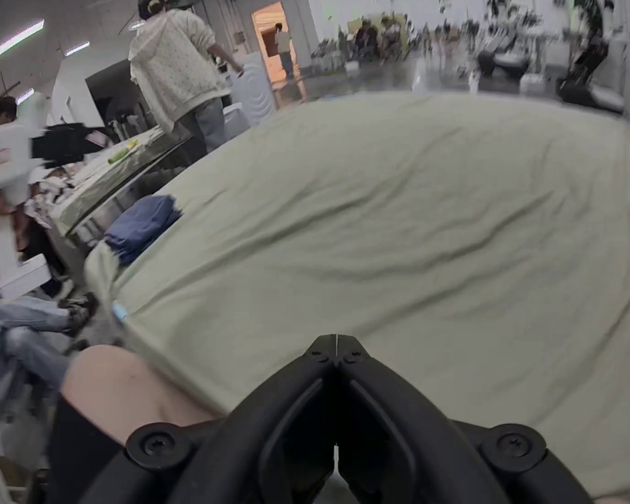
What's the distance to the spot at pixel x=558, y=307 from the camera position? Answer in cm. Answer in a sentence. Measured from the camera, the spot at pixel x=558, y=307 is 19.2 centimeters away.
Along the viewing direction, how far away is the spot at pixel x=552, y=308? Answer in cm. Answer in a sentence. From the viewpoint of this photo, the spot at pixel x=552, y=308 is 19.5 centimeters away.
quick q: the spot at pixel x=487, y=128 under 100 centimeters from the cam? Yes
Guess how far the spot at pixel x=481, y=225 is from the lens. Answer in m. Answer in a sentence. Seen from the camera, the spot at pixel x=481, y=225 lies at a depth of 0.304 meters.
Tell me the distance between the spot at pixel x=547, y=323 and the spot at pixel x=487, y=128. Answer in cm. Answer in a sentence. From the spot at pixel x=547, y=323 to the spot at pixel x=487, y=128 it is 54.2 centimeters.
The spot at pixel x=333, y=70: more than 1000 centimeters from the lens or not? No
